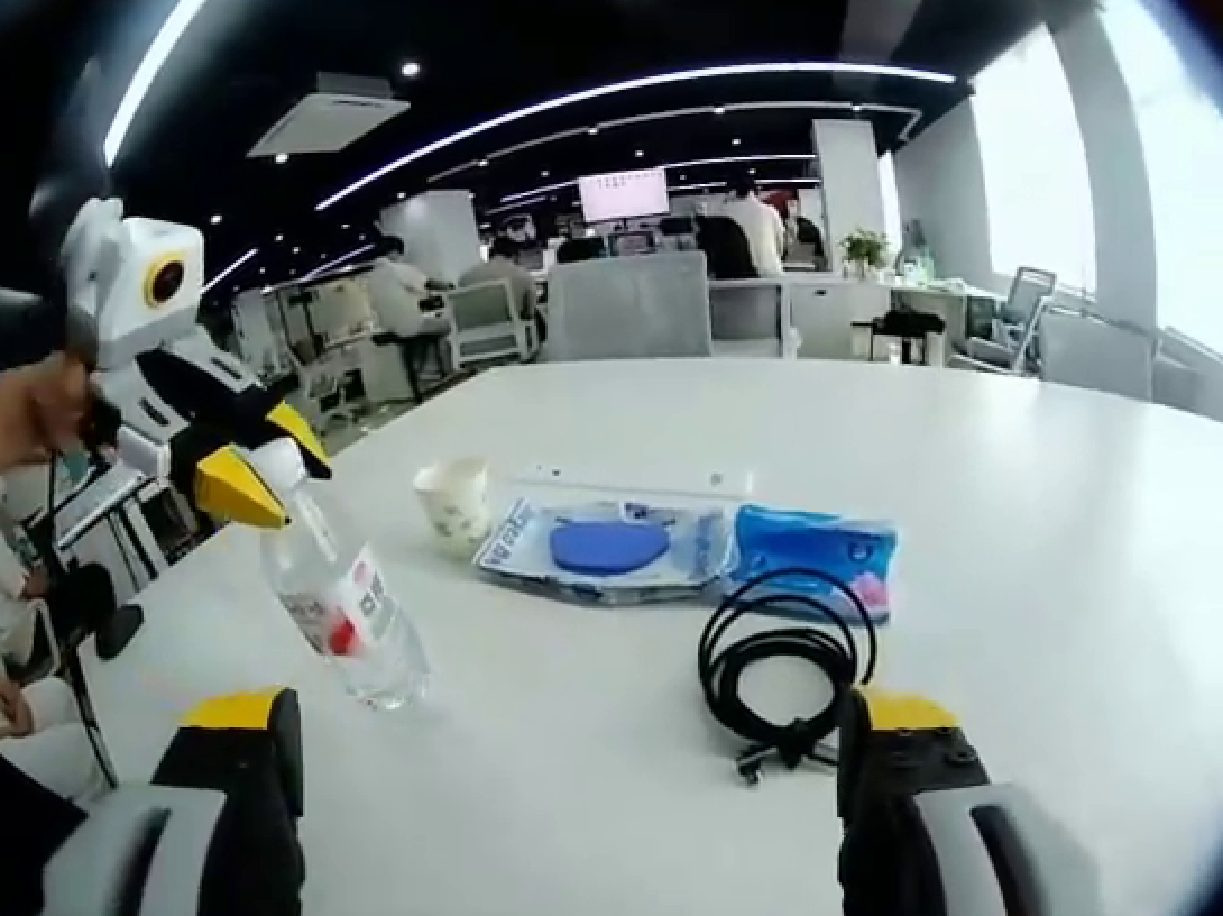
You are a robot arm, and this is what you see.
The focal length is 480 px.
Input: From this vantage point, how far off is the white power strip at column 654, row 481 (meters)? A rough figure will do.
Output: 0.56 meters
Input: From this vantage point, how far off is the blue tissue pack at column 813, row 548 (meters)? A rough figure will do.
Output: 0.33 meters
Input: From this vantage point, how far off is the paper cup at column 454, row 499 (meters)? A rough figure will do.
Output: 0.45 meters
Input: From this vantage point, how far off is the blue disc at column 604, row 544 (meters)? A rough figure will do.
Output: 0.43 meters
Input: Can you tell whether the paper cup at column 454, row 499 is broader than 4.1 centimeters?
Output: yep
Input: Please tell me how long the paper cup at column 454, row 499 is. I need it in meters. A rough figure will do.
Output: 0.10 meters
